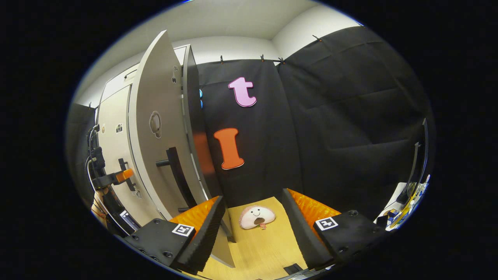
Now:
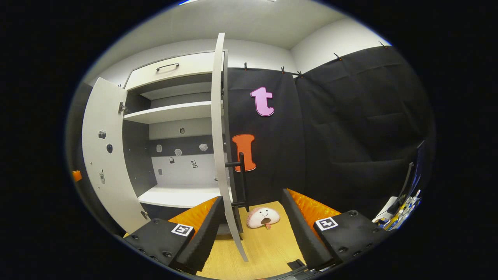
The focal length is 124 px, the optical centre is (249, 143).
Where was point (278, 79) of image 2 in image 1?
[258, 68]
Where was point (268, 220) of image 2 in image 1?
[262, 220]
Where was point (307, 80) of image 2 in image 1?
[290, 65]
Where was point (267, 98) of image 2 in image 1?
[248, 88]
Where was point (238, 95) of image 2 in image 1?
[215, 89]
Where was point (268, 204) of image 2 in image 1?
[261, 202]
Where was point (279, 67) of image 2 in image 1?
[259, 56]
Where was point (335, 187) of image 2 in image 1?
[334, 176]
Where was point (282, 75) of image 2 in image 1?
[262, 63]
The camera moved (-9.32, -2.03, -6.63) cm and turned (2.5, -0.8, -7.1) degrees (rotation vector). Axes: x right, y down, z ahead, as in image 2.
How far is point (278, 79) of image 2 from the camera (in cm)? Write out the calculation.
Same point in image 1: (258, 68)
Lens distortion: too large to triangulate
Depth ≈ 102.5 cm
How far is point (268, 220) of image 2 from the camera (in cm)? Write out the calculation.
Same point in image 1: (262, 220)
Lens distortion: too large to triangulate
Depth ≈ 56.8 cm
